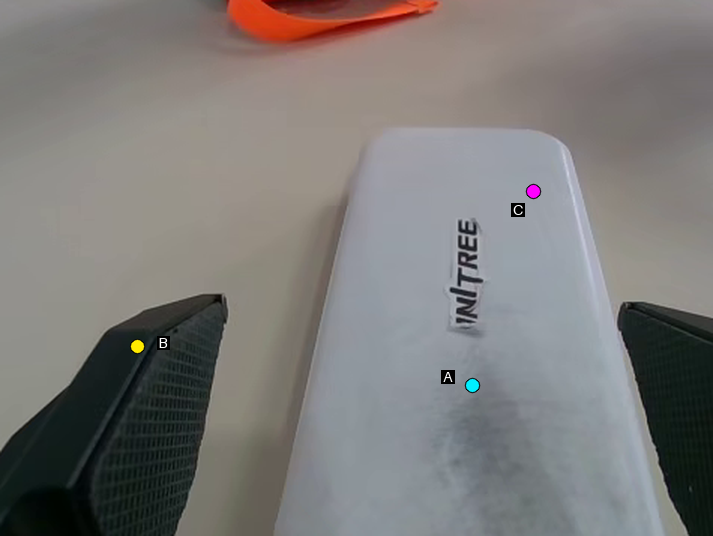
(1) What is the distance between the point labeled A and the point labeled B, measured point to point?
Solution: 7.4 centimeters
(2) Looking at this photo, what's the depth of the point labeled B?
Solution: 7.4 centimeters
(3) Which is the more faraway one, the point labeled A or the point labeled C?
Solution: the point labeled C
